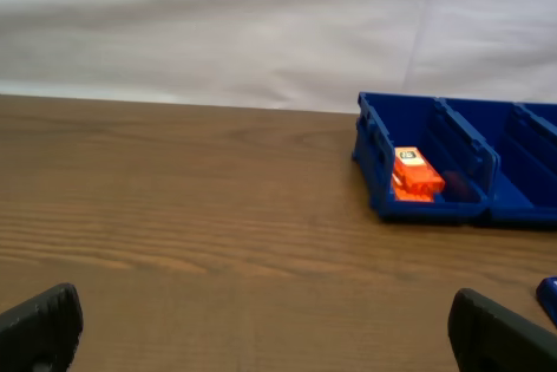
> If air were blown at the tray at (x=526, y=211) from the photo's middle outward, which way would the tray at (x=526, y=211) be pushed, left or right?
Right.
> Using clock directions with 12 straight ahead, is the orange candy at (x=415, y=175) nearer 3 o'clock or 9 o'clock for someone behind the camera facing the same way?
3 o'clock.
